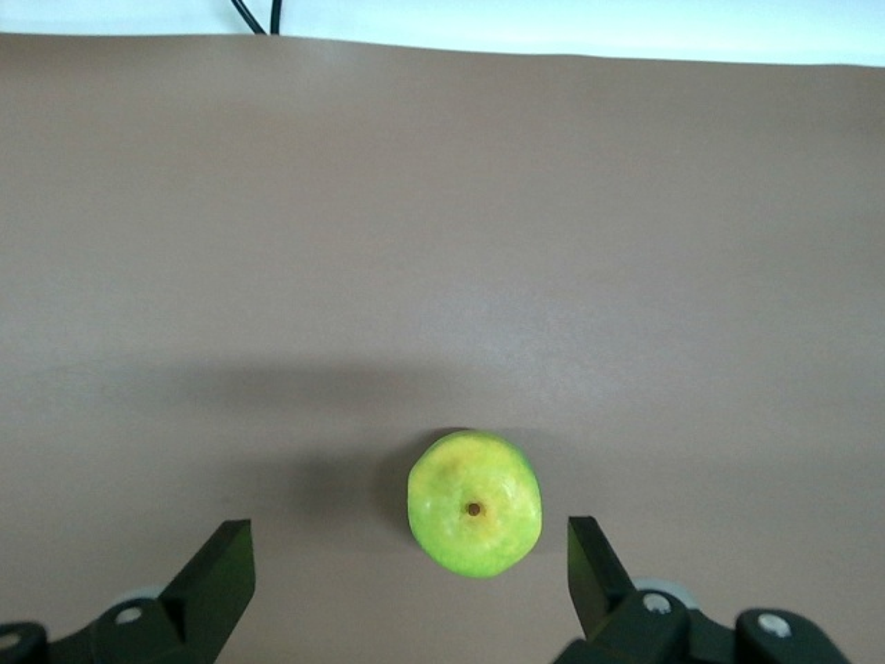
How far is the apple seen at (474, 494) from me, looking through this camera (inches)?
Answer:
roughly 11.5 in
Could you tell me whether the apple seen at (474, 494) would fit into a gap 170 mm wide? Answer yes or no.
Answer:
yes
